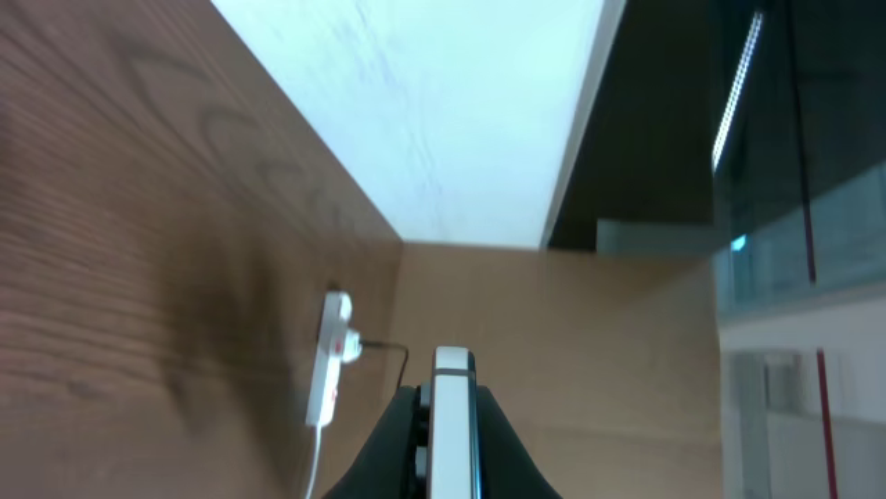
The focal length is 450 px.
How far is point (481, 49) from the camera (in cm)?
44.3
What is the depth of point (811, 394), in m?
2.532
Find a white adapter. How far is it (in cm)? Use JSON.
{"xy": [339, 347], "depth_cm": 69.1}
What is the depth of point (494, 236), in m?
1.065
